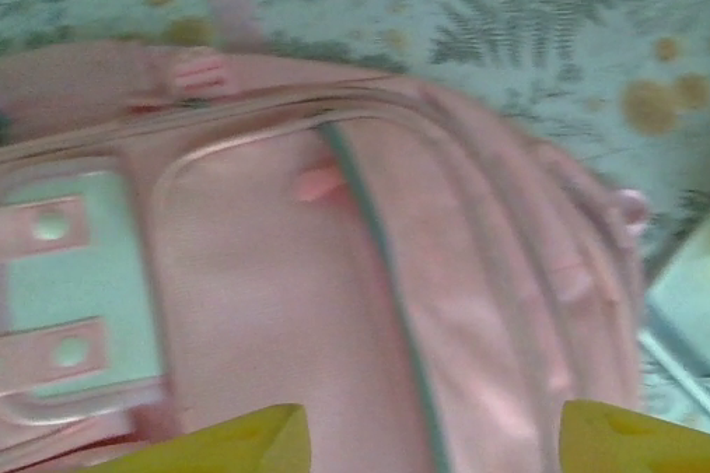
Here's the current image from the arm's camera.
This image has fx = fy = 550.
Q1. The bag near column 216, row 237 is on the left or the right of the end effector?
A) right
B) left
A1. B)

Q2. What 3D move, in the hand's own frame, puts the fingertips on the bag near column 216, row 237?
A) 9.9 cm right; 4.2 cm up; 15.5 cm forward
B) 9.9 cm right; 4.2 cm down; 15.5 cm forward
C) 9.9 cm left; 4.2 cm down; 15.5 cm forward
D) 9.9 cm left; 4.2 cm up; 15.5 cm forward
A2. C)

